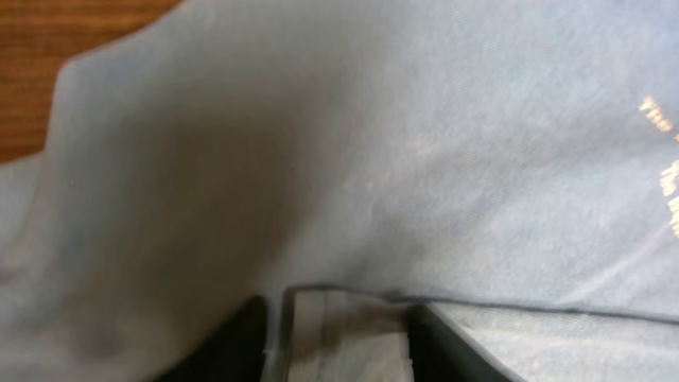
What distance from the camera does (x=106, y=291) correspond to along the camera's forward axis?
10.0cm

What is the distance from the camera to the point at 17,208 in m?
0.10

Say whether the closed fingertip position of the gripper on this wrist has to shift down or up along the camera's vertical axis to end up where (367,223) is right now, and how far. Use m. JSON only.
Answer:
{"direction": "up", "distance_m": 0.024}

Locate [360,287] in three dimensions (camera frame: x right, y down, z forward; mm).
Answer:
(6, 30, 109)

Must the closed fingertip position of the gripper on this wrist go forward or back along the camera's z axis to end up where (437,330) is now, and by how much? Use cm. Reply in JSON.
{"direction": "back", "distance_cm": 1.9}

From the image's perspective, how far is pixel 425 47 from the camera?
0.10 meters

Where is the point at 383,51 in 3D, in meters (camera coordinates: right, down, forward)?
(0.013, -0.042, 0.103)

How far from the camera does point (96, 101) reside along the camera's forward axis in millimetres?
99

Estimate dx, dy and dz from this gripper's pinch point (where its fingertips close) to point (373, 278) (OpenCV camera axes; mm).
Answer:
(12, -6, 15)

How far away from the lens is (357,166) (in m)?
0.11

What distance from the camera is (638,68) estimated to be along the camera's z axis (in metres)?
0.11

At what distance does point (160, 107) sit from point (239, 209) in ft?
0.12

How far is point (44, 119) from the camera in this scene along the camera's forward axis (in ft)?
0.33

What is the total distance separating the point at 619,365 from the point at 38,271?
0.19 meters

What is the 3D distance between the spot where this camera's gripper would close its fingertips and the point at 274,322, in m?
0.02

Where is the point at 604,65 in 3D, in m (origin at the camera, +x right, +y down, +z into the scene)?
(0.084, -0.040, 0.108)

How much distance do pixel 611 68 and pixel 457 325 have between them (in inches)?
3.81

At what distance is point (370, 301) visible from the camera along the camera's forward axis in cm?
10.7

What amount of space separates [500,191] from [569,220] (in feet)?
0.09

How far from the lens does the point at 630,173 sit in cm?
11.4

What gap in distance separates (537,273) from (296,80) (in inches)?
4.02

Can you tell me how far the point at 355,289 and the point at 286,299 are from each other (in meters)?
0.02
